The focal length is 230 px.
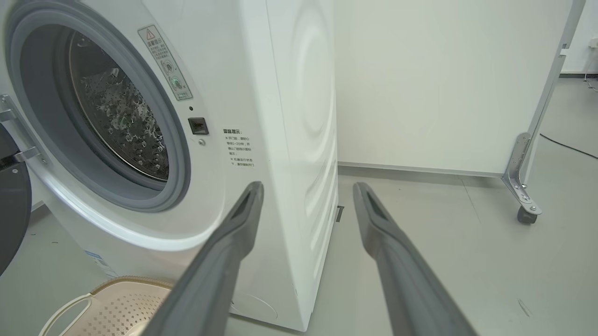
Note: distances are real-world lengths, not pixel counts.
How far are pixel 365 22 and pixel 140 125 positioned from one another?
26.47 inches

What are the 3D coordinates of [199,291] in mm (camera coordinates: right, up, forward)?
(-26, -29, 61)

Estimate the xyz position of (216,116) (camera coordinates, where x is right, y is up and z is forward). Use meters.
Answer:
(-0.085, 0.072, 0.245)

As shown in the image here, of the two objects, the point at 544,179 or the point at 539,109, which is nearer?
the point at 539,109

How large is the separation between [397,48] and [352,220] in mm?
563

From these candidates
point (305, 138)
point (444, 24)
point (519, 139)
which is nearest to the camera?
point (305, 138)

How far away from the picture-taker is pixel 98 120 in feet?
1.50

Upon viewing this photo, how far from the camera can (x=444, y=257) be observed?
0.63 metres

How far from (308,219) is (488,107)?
709mm

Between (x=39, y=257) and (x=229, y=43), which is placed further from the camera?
(x=39, y=257)

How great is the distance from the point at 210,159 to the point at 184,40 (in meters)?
0.14

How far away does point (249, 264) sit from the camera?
0.39m

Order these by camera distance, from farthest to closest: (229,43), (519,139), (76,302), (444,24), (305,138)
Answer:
1. (519,139)
2. (444,24)
3. (76,302)
4. (305,138)
5. (229,43)

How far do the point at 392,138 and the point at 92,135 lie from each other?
864 mm

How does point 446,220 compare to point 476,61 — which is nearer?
point 476,61

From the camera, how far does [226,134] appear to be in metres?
0.25

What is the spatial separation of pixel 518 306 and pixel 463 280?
0.12 metres

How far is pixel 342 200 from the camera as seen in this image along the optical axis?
893mm

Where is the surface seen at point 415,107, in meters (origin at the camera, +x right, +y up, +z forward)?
(0.403, 0.257, 0.760)

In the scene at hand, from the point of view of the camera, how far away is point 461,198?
82.7 cm

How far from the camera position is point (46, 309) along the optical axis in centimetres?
61.1

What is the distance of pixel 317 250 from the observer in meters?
0.54

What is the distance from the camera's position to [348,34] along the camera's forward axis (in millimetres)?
704
